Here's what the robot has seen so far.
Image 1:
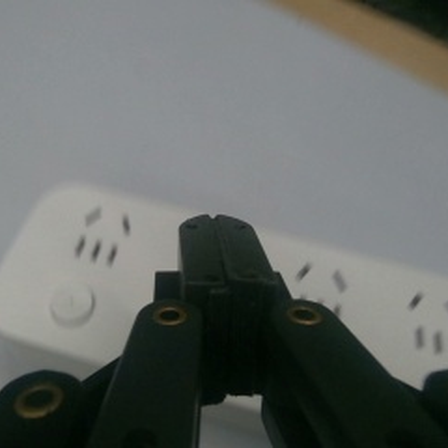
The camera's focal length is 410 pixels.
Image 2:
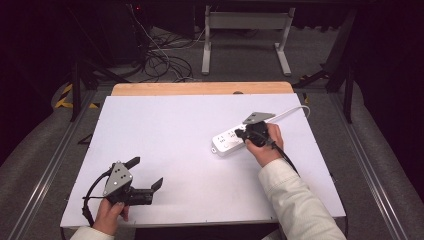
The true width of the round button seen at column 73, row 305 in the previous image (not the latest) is 14 millimeters.
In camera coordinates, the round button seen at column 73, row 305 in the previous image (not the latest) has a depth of 128 millimeters.
